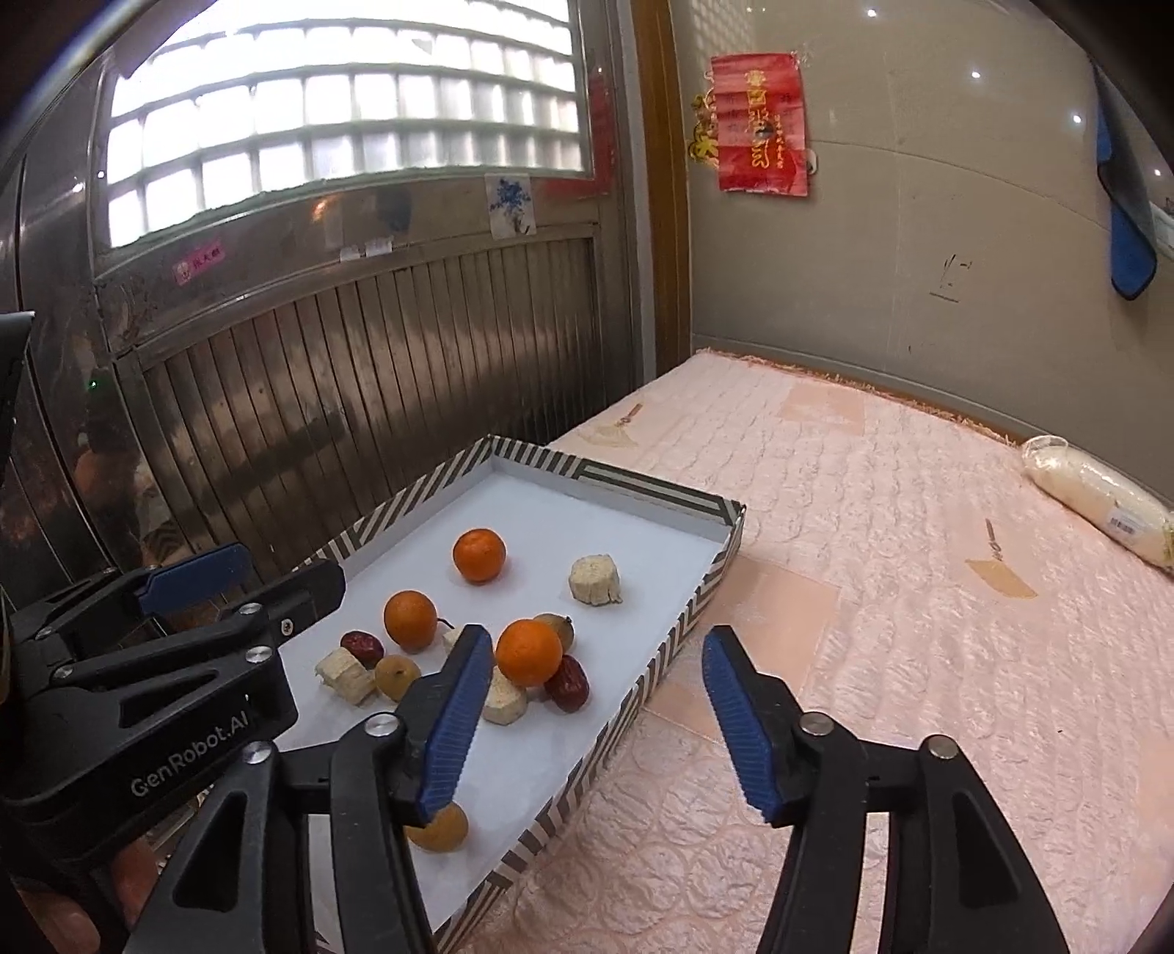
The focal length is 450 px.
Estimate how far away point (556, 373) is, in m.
0.618
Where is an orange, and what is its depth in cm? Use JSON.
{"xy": [527, 654], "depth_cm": 19.2}
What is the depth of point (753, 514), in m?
0.322
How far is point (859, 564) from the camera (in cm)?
27.1
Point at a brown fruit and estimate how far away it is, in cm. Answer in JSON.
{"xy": [569, 690], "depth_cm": 20.0}
